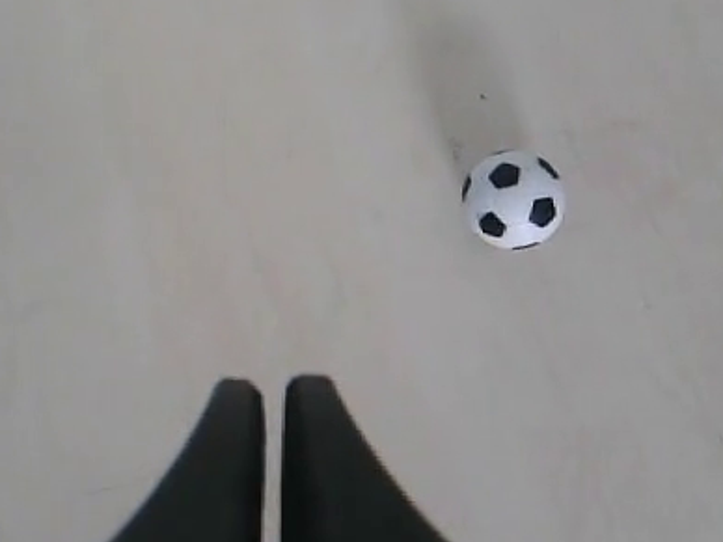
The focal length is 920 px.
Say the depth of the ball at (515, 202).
0.316 m
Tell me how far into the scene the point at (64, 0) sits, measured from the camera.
0.394 m
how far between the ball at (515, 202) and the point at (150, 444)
0.163 m
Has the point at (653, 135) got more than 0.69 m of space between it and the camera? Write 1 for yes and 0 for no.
0
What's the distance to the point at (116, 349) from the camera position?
0.359 m
